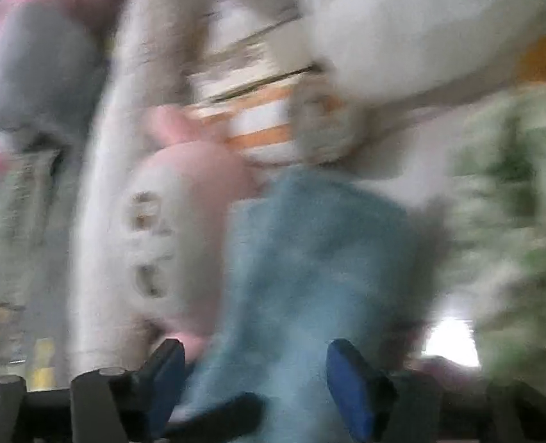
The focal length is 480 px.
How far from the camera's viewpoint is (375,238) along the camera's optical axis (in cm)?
16.2

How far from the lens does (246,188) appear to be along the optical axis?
0.210m

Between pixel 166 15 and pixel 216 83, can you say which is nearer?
pixel 216 83

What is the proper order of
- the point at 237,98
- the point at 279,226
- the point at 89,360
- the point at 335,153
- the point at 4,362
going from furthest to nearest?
the point at 4,362, the point at 89,360, the point at 237,98, the point at 335,153, the point at 279,226

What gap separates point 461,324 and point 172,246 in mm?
119

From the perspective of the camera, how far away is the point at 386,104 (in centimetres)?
21.2

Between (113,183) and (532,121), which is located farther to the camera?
(113,183)

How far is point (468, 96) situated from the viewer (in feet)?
0.582

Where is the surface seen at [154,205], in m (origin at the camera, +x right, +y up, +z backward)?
(-0.051, 0.007, -0.203)

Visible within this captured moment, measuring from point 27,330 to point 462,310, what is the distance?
1.716 feet

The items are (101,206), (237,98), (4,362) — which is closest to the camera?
(237,98)

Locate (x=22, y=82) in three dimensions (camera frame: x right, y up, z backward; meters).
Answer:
(-0.316, 0.180, -0.534)

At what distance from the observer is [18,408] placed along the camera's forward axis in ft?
0.236

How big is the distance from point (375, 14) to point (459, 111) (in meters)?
0.055

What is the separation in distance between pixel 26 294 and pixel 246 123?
1.621 feet

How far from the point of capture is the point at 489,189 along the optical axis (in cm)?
13.5

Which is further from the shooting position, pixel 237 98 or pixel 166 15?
pixel 166 15

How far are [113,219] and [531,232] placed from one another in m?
0.273

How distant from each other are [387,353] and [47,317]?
281 mm

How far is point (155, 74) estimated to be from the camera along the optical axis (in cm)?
36.8

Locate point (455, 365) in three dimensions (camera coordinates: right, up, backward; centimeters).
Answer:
(6.3, -4.9, -15.0)

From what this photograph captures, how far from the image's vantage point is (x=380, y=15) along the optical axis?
0.506ft

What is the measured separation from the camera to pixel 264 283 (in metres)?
0.172
